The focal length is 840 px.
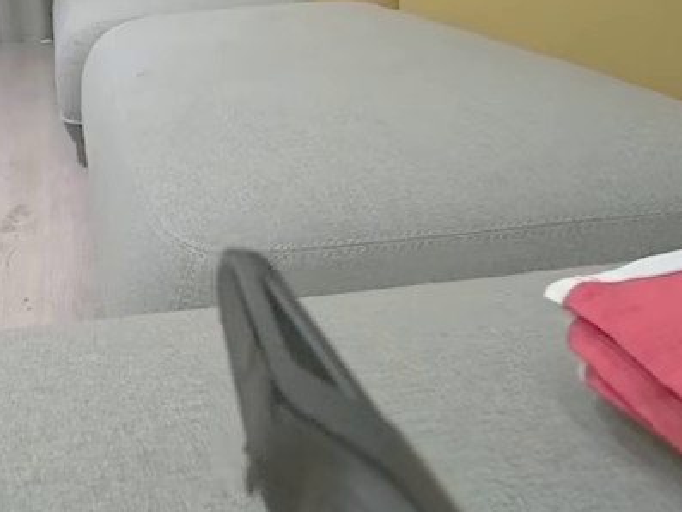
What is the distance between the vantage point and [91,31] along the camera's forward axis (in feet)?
5.46

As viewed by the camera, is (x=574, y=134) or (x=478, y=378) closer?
(x=478, y=378)

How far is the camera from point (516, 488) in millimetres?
312

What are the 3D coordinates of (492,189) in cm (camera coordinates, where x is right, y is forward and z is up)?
(10.6, 69.7, 5.0)

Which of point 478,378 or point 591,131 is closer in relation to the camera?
point 478,378

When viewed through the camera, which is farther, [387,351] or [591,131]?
[591,131]

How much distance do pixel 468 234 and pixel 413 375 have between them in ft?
0.99

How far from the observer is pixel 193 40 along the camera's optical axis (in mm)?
1198

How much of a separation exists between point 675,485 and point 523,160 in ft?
1.45

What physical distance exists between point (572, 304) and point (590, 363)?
0.078 feet

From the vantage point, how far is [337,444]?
8.2 centimetres

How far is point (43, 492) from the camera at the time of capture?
290 millimetres

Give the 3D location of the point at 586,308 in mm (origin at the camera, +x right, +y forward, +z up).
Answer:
(85, 354, -18)

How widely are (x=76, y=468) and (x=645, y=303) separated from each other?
21.3 cm

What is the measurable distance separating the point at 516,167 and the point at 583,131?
0.10 m

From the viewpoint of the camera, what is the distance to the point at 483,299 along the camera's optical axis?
0.46 m

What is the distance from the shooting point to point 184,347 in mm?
394

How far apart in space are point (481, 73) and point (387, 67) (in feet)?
0.32

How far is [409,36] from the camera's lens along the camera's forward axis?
122.1 centimetres

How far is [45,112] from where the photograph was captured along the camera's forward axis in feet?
7.40

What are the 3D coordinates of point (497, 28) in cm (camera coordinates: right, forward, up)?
(21.7, 134.8, 33.4)
